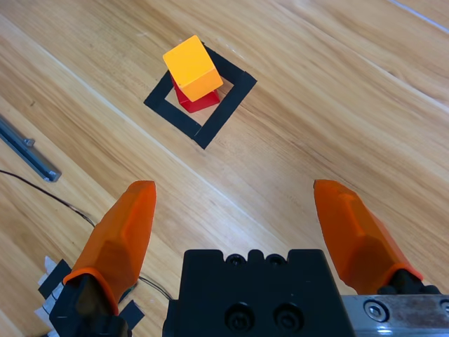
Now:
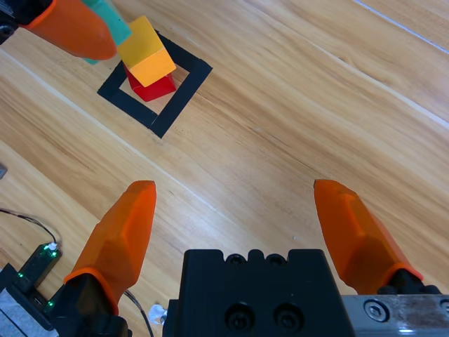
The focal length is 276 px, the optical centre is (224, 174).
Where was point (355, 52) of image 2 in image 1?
[407, 66]
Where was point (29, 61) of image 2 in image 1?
[81, 71]
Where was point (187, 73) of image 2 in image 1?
[232, 85]
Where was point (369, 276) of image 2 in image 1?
on the gripper
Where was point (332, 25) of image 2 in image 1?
[384, 37]
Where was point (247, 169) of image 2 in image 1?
[288, 183]
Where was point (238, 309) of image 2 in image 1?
on the gripper
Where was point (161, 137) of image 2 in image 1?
[204, 148]
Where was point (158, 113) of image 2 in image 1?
[201, 124]
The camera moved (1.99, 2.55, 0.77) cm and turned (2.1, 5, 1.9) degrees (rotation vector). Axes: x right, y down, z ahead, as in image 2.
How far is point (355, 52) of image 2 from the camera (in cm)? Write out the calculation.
In image 1: (407, 66)
Lens distortion: small
Without the rotation = (407, 66) rotated by (-2.1, -5, -1.9) degrees = (369, 77)
Shift in y = 77 - 52 = 25 px
Pixels from centre = 77 - 174 = -97 px
Depth = (focal length × move down - pixels from centre × move ahead) / shift = (276 × 2.55 - (-97) × 0.77) / 25 = (703.8 - (-74.69)) / 25 = 778.49 / 25 = 31.1 cm
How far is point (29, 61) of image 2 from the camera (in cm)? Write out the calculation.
In image 1: (81, 71)
Lens distortion: small
Without the rotation = (81, 71) rotated by (-2.1, -5, -1.9) degrees = (48, 83)
Shift in y = 83 - 61 = 22 px
Pixels from centre = 83 - 174 = -91 px
Depth = (focal length × move down - pixels from centre × move ahead) / shift = (276 × 2.55 - (-91) × 0.77) / 22 = (703.8 - (-70.07)) / 22 = 773.87 / 22 = 35.2 cm
